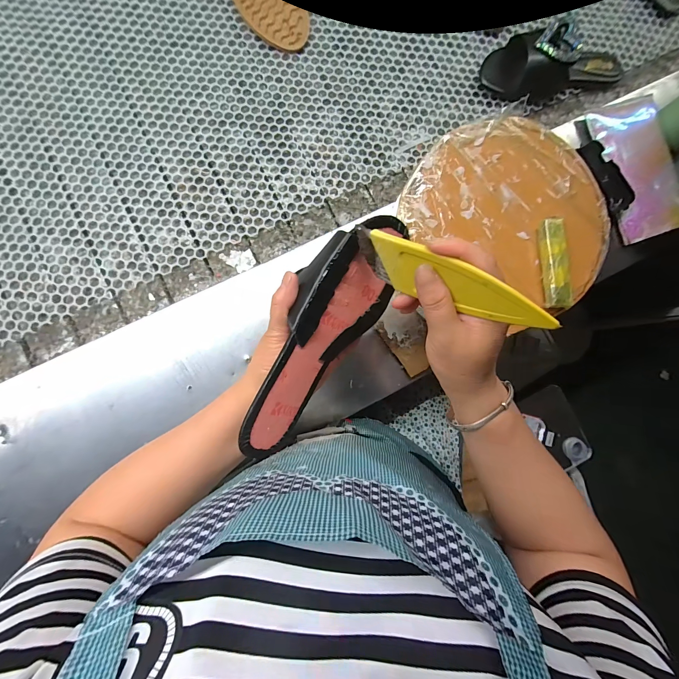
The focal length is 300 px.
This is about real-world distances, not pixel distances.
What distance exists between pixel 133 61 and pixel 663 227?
81.5 cm

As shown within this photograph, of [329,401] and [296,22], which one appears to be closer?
[329,401]

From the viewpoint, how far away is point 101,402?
14.80 inches

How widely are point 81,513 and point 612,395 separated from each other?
186.8 centimetres

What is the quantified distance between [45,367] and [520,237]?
61.8cm

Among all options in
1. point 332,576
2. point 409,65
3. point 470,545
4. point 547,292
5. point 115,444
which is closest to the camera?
point 332,576

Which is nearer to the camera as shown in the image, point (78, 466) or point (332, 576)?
point (332, 576)

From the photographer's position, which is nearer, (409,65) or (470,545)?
(470,545)

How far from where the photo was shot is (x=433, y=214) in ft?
1.139

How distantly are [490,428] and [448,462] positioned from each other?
0.764 ft

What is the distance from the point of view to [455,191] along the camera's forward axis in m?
0.351

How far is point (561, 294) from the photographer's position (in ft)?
1.095

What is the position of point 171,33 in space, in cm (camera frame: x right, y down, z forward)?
(-25.4, -46.4, 44.7)

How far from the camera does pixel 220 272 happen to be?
0.425 metres

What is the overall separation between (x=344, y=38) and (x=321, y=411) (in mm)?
572

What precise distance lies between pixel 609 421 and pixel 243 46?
187.7 centimetres

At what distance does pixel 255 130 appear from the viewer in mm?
441

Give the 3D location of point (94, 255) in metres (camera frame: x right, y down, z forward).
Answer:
(-0.341, -0.117, 0.410)

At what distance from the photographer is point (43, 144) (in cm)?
41.7

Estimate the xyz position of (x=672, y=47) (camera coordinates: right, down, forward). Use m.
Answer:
(0.557, -0.489, 0.494)

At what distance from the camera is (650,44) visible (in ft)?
1.605

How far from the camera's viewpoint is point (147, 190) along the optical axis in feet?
1.388

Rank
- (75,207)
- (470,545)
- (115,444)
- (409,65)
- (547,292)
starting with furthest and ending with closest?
1. (409,65)
2. (75,207)
3. (115,444)
4. (547,292)
5. (470,545)
